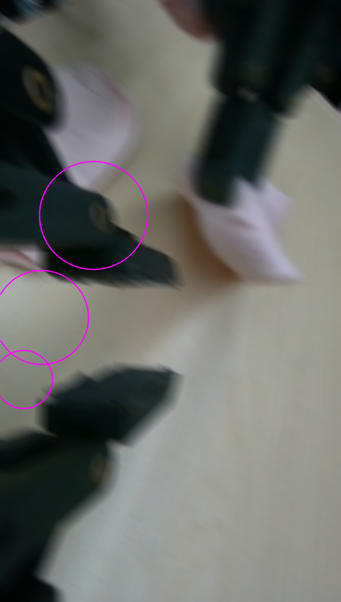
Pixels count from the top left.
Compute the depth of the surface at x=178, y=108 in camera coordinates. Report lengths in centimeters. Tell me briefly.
Somewhere near 26.9 cm.
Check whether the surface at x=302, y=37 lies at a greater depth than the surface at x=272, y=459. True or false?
False
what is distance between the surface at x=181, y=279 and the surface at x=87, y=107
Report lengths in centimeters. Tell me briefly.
Straight line: 13.7 cm.
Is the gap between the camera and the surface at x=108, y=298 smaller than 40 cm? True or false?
True
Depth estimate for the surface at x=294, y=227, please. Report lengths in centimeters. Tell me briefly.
I'd say 28.9 cm.
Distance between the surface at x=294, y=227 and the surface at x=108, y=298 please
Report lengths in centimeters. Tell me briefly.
Best guess: 20.4 cm.
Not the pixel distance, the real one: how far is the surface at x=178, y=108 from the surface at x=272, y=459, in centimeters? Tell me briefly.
roughly 28.2 cm
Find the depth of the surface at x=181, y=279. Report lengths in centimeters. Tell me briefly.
Close to 20.1 cm.
